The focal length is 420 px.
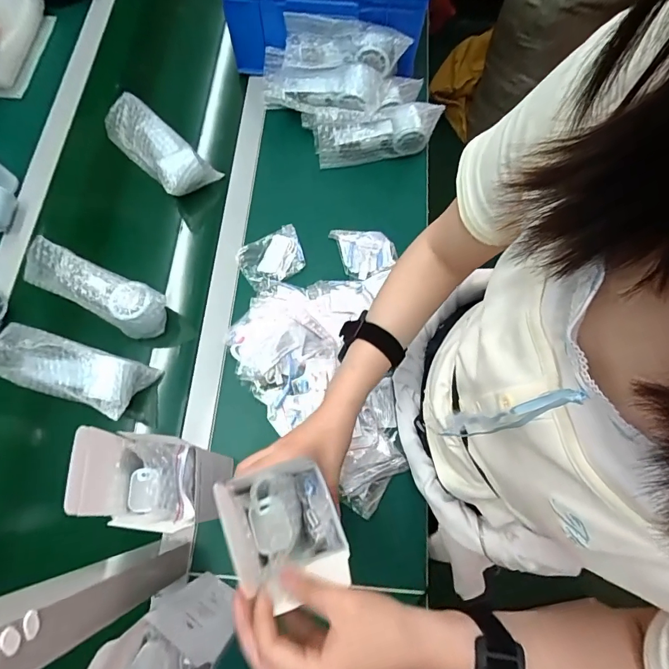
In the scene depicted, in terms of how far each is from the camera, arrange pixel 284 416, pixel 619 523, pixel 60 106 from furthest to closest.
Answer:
pixel 60 106, pixel 284 416, pixel 619 523

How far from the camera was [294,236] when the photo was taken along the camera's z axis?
0.67 m

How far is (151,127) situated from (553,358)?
2.293 feet

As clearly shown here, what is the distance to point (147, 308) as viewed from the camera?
0.57 meters

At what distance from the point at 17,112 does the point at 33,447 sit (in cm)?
66.5

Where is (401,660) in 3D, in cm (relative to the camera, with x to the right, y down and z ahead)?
(4.2, 20.5, 26.2)

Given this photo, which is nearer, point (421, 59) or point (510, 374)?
point (510, 374)

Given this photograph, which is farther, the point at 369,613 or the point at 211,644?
the point at 211,644

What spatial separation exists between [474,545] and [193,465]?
30.3 cm

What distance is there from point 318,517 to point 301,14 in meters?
0.72

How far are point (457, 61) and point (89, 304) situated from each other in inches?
67.57

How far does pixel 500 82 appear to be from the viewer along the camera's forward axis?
4.853ft

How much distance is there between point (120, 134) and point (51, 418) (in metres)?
0.52

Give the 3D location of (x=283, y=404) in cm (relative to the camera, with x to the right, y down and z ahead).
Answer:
(-7.1, 9.9, 58.6)

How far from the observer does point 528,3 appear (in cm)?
128.5

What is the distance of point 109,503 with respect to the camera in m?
0.37

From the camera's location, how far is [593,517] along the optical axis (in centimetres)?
22.9

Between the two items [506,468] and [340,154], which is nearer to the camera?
[506,468]

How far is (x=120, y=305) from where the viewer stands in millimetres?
574

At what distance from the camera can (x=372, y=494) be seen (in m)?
0.53

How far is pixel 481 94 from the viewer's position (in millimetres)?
1536

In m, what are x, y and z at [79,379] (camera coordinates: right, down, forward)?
(-0.338, 0.060, 0.552)

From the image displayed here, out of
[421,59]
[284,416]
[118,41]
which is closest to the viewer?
[284,416]
